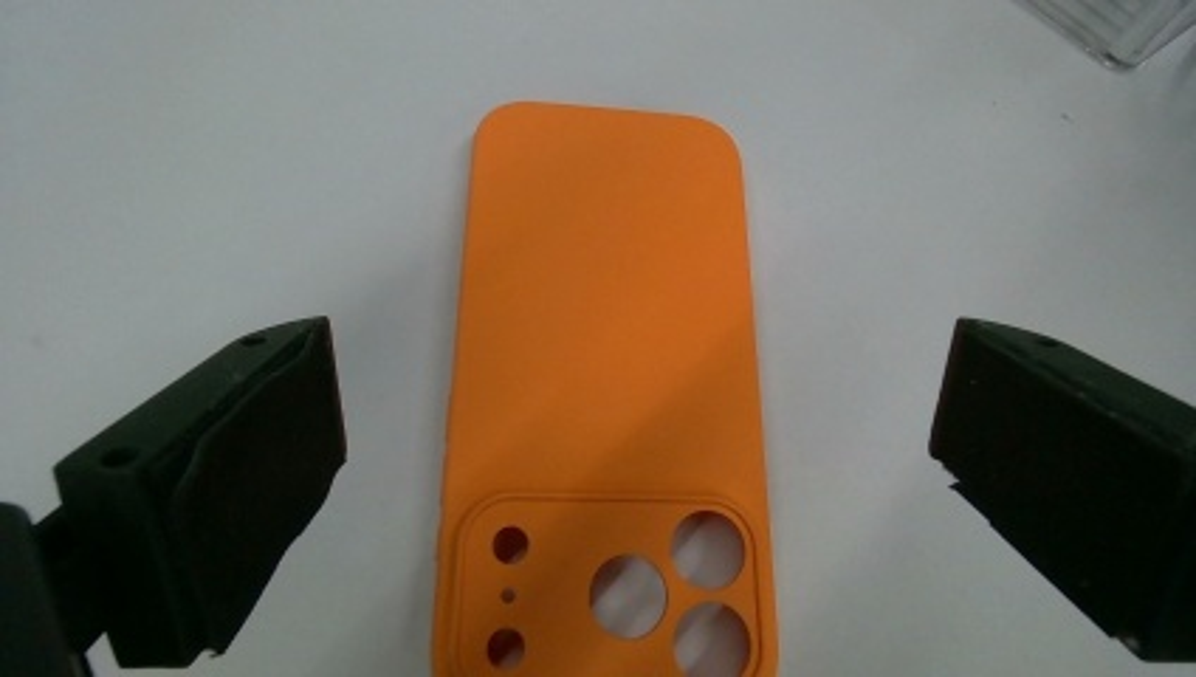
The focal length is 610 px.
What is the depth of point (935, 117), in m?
0.20
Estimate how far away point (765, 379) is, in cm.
16.7
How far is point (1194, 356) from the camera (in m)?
0.18
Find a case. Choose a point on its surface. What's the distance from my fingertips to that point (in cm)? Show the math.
Where the fingertips would meet: pixel (652, 349), depth ≈ 11.2 cm
Case: pixel (607, 325), depth ≈ 15.3 cm
Ahead = object depth − fingertip depth = 15.3 − 11.2 = 4.1 cm
Right of the fingertips ≈ -0.7 cm
Down from the fingertips ≈ -0.5 cm
Straight-line distance = √(ahead² + right² + down²) = √(4.1² + (-0.7)² + (-0.5)²) = 4.2 cm
